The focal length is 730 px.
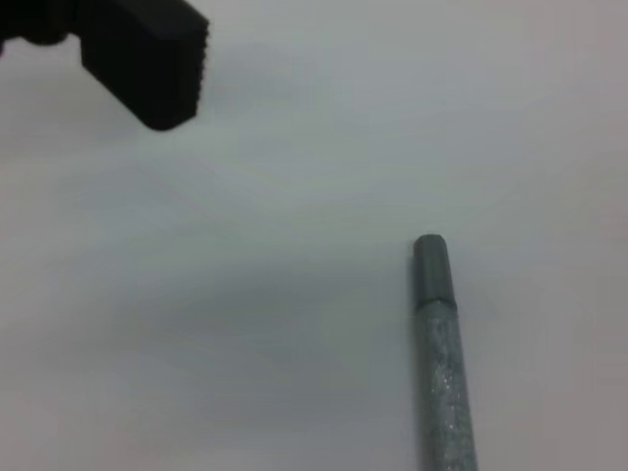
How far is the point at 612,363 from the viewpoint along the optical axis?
0.797 feet

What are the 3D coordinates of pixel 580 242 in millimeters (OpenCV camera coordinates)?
(101, 3, 281)

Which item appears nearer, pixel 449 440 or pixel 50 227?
pixel 449 440

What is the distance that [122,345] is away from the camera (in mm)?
241

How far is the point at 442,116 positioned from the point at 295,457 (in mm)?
180

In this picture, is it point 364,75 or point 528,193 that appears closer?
point 528,193

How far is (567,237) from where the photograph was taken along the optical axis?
28.2 cm

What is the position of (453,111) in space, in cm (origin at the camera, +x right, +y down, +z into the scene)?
(6.4, -5.7, 33.7)

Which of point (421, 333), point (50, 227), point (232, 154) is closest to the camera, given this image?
point (421, 333)

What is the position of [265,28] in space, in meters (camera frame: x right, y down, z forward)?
(-0.026, -0.110, 0.386)

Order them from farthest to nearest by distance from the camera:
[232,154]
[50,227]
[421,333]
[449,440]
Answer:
[232,154] → [50,227] → [421,333] → [449,440]

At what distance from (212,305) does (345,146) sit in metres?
0.102

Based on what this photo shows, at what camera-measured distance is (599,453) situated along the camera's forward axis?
0.722 feet

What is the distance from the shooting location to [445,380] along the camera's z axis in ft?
0.758

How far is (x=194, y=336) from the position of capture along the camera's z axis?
0.803ft

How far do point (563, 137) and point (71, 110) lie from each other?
0.220 metres

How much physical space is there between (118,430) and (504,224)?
0.527ft

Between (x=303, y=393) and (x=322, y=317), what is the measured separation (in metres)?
0.031

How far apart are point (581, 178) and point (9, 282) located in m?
0.227

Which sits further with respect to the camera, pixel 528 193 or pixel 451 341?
pixel 528 193

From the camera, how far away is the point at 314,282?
26.3cm

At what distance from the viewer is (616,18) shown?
39.9 cm

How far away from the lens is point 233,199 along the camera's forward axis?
292mm
